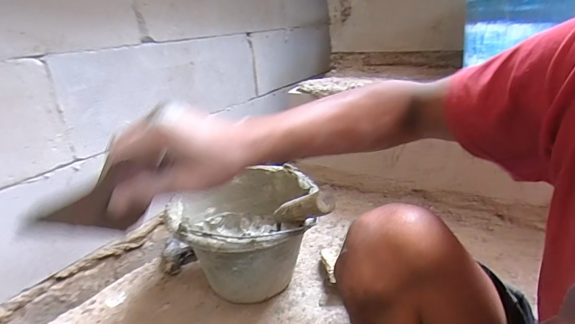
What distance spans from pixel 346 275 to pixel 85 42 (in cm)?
64.4

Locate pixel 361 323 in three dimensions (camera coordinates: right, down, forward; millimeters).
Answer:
(83, 179, 390)

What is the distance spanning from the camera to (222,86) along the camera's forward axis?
3.280ft

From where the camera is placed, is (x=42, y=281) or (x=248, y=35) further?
(x=248, y=35)

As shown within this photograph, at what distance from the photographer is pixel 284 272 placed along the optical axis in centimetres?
56.9

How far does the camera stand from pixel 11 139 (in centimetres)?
58.6

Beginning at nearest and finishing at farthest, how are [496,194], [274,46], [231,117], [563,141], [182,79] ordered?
[563,141] → [496,194] → [182,79] → [231,117] → [274,46]

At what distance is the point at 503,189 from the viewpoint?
730mm

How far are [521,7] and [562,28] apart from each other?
43.0 cm

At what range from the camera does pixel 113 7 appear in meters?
0.706

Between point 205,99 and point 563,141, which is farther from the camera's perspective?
point 205,99

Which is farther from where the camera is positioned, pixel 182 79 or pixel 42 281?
pixel 182 79

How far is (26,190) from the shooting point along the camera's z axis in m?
0.610

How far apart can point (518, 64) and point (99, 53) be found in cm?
70.6

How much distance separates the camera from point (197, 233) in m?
0.501

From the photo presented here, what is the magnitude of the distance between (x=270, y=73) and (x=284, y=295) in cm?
88.4

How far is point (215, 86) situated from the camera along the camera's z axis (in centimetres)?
97.9

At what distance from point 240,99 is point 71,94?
497mm

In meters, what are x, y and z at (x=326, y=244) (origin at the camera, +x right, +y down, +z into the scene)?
(0.083, 0.173, 0.741)

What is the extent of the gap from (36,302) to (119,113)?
15.31 inches

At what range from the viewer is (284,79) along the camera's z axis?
1.334 m

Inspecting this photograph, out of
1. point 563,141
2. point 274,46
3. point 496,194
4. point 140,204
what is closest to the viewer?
point 563,141

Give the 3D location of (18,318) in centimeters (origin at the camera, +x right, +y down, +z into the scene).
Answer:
(-48.0, 27.8, 62.7)
